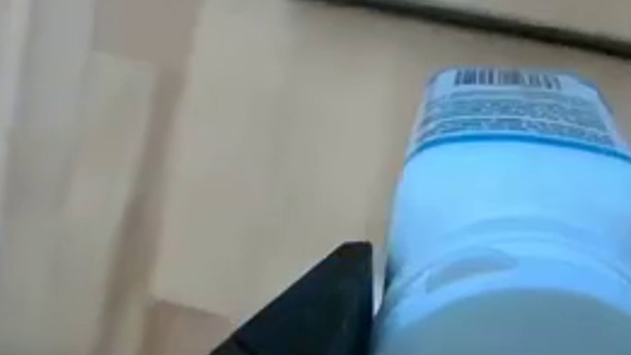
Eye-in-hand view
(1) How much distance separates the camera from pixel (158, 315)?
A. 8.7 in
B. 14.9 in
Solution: B
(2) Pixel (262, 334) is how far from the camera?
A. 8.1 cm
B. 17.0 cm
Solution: A
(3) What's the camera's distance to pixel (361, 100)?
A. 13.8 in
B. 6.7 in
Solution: A
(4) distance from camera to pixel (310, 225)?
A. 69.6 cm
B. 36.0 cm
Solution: B
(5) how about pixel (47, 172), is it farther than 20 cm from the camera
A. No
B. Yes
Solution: B
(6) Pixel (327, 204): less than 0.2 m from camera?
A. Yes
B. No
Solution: B
